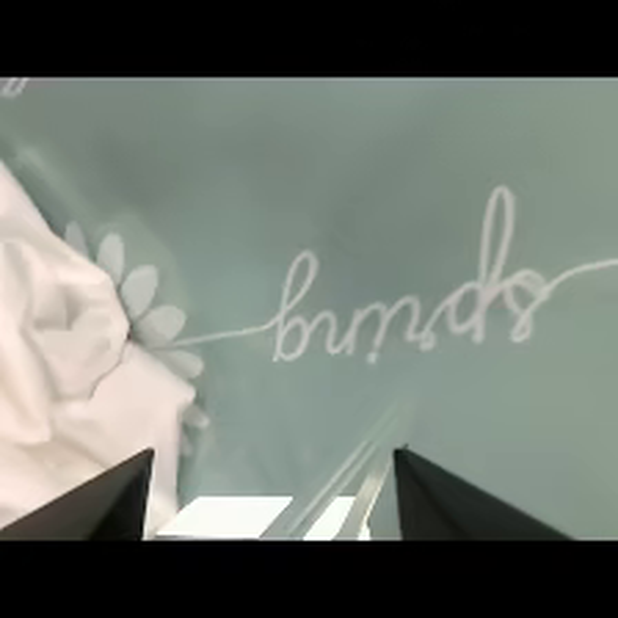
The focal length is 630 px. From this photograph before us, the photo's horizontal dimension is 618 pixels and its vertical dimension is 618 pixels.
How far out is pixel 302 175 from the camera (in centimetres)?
21.6

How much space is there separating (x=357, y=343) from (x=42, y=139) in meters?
0.160

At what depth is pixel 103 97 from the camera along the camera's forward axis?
24.6cm

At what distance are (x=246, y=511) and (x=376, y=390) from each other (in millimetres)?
96

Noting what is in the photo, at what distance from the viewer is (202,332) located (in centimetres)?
26.3

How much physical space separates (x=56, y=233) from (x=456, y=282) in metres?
0.179

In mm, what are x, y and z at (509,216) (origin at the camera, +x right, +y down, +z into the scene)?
(71, -38, 188)

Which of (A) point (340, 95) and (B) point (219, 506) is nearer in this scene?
(A) point (340, 95)

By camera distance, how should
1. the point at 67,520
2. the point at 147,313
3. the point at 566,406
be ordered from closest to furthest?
the point at 67,520
the point at 566,406
the point at 147,313

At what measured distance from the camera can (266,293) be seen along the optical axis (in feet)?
0.789

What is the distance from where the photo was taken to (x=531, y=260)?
0.189m

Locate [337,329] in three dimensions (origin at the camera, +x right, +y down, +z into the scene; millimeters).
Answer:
(25, -5, 230)

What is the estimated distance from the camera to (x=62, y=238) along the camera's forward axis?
0.285m

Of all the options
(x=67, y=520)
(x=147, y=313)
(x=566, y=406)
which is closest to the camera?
(x=67, y=520)

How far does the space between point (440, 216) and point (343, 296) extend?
0.146 feet

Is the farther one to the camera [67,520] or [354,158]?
[354,158]

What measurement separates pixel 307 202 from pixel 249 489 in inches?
5.21

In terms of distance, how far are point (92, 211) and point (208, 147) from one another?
68 mm

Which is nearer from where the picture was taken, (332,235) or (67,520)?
(67,520)

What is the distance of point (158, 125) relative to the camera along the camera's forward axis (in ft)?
0.779

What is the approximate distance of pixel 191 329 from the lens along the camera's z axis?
26.6cm

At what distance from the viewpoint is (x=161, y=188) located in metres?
0.248

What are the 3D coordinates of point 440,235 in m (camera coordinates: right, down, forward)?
(0.054, -0.034, 0.200)
